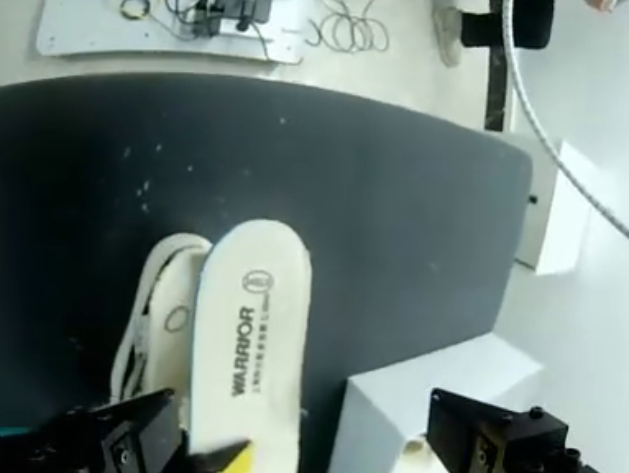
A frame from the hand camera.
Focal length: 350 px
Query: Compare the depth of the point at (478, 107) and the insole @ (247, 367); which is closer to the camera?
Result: The insole @ (247, 367)
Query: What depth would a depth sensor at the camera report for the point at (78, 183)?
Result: Approx. 0.26 meters
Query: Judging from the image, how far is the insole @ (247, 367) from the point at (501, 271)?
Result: Approx. 0.63 meters
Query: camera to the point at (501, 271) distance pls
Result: Approx. 0.65 meters
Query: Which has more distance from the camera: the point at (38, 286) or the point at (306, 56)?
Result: The point at (306, 56)
